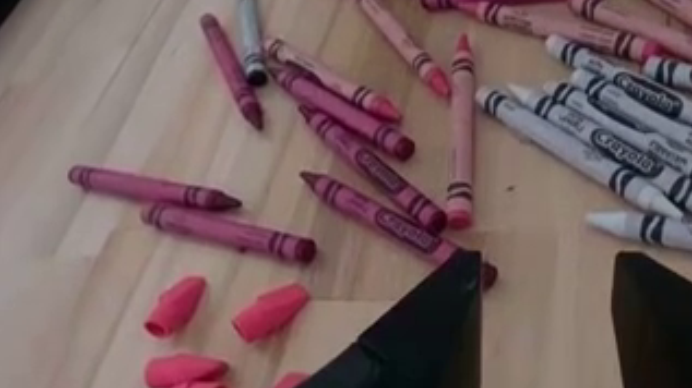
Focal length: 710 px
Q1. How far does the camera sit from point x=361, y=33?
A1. 32 cm

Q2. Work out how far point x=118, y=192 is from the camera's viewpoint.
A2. 32 cm

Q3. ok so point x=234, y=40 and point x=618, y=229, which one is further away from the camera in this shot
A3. point x=234, y=40

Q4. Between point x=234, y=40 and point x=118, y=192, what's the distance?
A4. 9 cm

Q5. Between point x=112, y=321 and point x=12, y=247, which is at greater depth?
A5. point x=12, y=247

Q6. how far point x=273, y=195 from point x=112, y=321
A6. 7 cm

